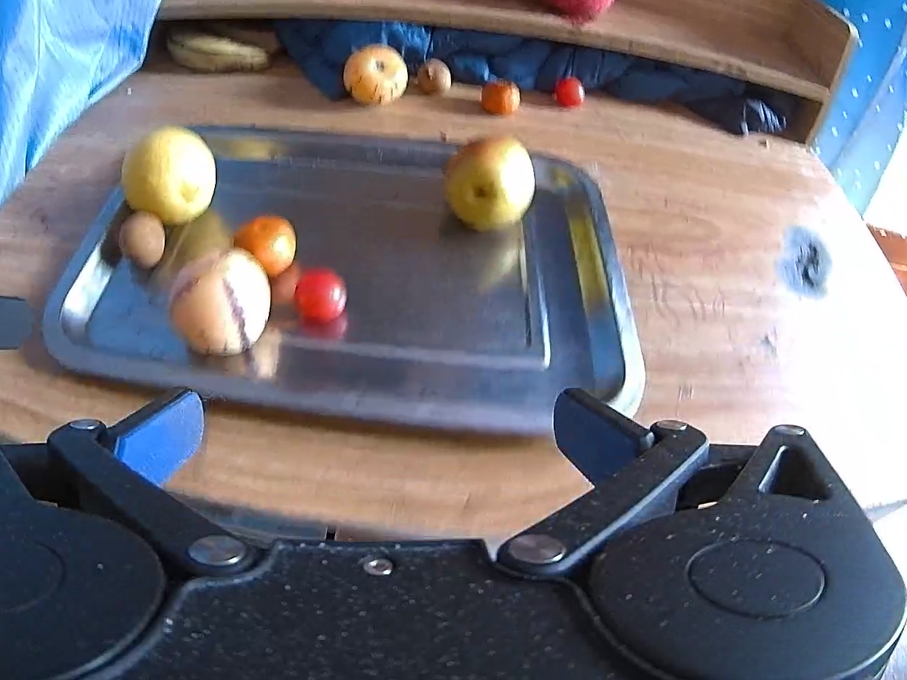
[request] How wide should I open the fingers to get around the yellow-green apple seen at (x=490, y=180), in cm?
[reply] Roughly 5.2 cm.
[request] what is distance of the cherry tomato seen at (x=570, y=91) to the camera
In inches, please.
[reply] Roughly 16.5 in.
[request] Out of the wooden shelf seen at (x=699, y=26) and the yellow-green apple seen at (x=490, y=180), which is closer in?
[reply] The yellow-green apple.
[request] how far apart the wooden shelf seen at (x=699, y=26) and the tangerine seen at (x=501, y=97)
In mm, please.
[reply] Roughly 241 mm.
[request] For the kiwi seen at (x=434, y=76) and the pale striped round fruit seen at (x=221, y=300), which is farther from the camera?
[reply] The kiwi.
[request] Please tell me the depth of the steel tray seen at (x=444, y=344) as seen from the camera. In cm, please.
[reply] Roughly 26.5 cm.
